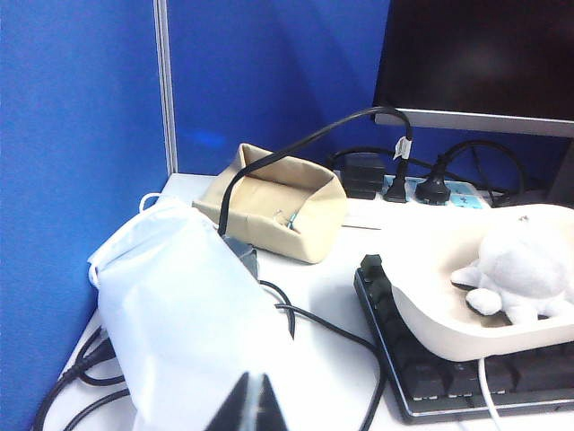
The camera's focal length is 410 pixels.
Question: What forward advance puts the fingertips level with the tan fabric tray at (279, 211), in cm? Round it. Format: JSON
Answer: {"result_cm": 30}

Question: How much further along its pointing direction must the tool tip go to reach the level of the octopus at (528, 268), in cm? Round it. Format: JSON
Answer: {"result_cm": 15}

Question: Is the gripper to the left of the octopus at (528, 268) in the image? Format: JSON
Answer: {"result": true}

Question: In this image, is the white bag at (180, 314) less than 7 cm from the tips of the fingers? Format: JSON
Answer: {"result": false}

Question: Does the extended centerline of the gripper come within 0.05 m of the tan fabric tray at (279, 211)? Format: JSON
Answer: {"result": false}

